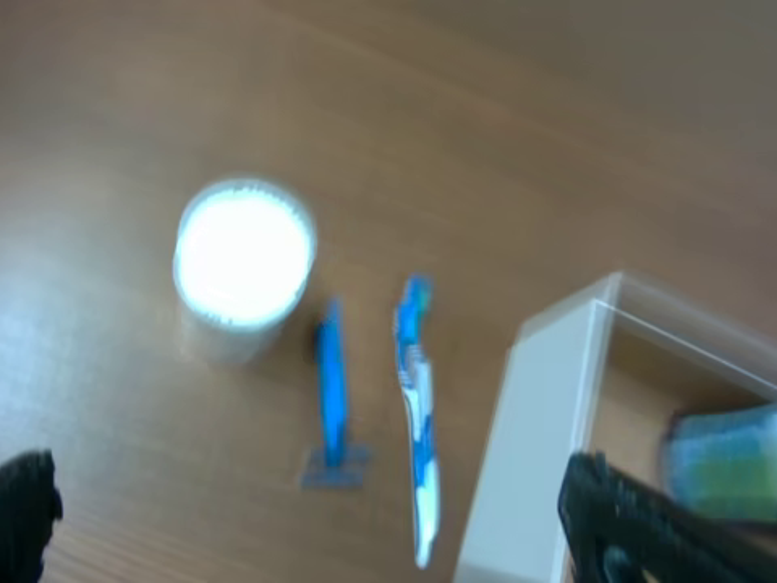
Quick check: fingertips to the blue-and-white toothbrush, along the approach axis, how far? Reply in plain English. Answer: It's 260 mm.
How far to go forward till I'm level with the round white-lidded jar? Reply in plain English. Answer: Estimated 231 mm.
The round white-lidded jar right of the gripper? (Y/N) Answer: N.
